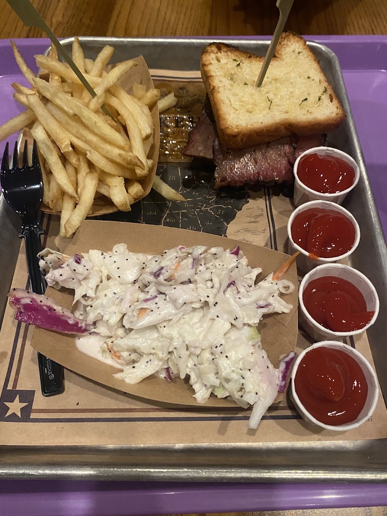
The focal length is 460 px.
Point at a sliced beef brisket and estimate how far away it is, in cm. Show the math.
Pixel: (255, 163)
Edge pixels: (216, 168), (294, 158)
Apparent span = sqrt((294 - 216)^2 + (168 - 158)^2) = 79 px
True span: about 6.4 cm
Distance from the camera = focal length * true span / apparent span = 460 * 6.4 / 79 = 37.3 cm
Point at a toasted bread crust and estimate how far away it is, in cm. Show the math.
Pixel: (264, 126)
Edge pixels: (202, 78), (337, 126)
Apparent span = sqrt((337 - 202)^2 + (126 - 78)^2) = 143 px
True span: about 11.6 cm
Distance from the camera = focal length * true span / apparent span = 460 * 11.6 / 143 = 37.3 cm
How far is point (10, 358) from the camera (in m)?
0.307
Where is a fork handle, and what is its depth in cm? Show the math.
Pixel: (39, 287)
Edge pixels: (30, 226), (51, 395)
Apparent span = sqrt((51 - 30)^2 + (395 - 226)^2) = 170 px
True span: about 11.6 cm
Distance from the camera = focal length * true span / apparent span = 460 * 11.6 / 170 = 31.4 cm
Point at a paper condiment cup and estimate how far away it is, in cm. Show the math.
Pixel: (368, 379)
Edge pixels: (294, 365), (376, 405)
Apparent span = sqrt((376 - 294)^2 + (405 - 365)^2) = 91 px
True span: about 5.4 cm
Distance from the camera = focal length * true span / apparent span = 460 * 5.4 / 91 = 27.3 cm
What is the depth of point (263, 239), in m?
0.357
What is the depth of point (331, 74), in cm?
40.7
